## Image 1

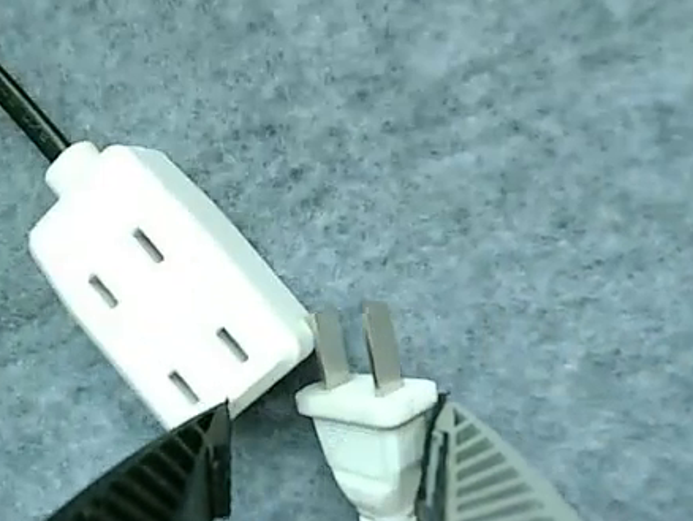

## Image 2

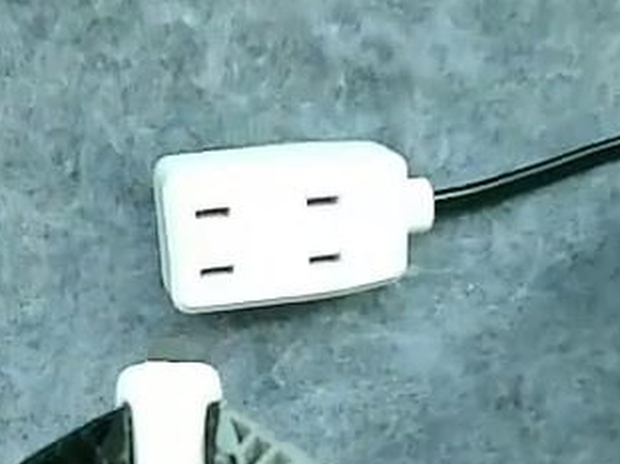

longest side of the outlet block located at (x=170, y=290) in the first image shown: 5.7 centimetres
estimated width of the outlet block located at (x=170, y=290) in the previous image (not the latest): 3.3 centimetres
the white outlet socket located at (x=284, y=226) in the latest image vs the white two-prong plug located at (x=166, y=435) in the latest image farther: the white outlet socket
